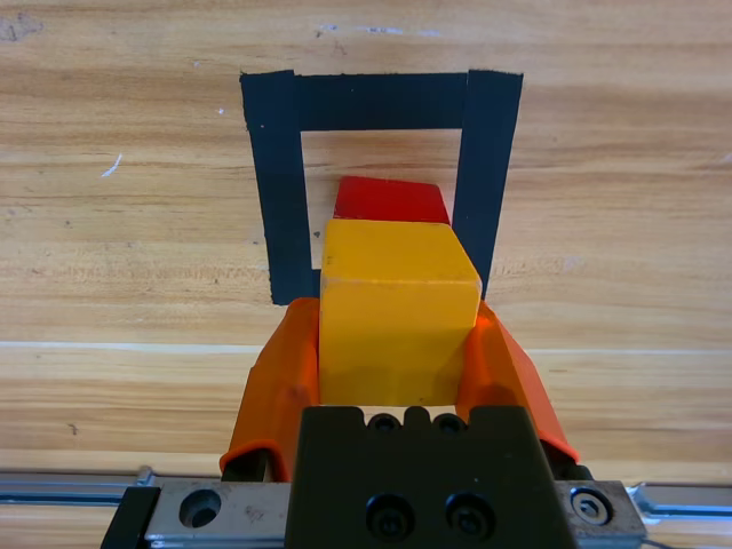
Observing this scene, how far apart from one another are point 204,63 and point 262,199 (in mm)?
55

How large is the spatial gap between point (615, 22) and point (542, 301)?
116mm

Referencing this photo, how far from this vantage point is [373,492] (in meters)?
0.07

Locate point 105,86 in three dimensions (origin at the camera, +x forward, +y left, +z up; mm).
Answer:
(166, 97, 74)

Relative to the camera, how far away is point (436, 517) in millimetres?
64

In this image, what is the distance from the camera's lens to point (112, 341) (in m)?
0.23

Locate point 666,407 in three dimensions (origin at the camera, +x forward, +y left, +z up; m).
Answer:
(0.251, -0.170, -0.070)

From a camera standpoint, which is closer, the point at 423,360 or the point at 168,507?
the point at 168,507

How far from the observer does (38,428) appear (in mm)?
276

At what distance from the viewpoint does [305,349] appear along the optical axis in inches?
4.57

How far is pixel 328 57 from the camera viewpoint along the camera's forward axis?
0.521 feet

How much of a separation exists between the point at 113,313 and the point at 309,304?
14.2 cm

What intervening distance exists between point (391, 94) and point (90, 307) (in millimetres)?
178

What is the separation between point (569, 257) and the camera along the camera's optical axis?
0.657ft

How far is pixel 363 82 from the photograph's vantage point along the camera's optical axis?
16.3cm

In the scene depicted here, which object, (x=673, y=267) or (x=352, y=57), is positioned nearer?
(x=352, y=57)

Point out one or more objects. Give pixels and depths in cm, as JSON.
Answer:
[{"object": "red cube", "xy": [390, 200], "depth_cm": 17.1}]
